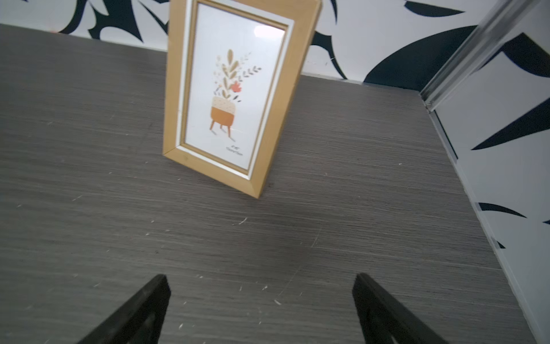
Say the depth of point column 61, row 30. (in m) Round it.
0.43 meters
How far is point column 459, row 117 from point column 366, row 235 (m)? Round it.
0.34 meters
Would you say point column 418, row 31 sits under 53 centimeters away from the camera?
Yes
